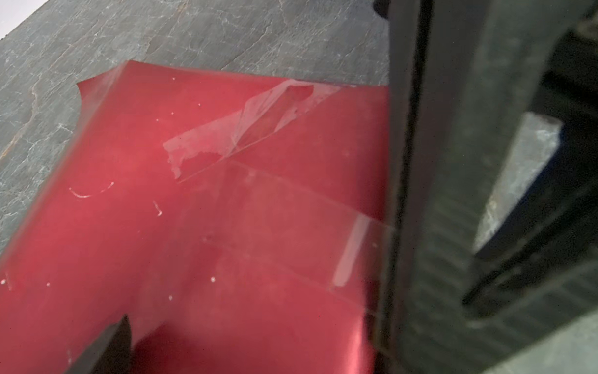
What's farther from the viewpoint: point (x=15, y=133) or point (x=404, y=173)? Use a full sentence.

Comparing point (x=15, y=133) with point (x=404, y=173), the object at greater depth is point (x=15, y=133).

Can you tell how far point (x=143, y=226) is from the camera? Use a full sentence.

Point (x=143, y=226) is at a depth of 0.111 metres.

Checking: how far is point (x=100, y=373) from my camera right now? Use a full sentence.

The z-distance from the camera to point (x=100, y=373) is 0.073 metres.

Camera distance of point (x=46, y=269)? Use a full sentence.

As far as I can tell, point (x=46, y=269) is 0.109 metres from the camera.

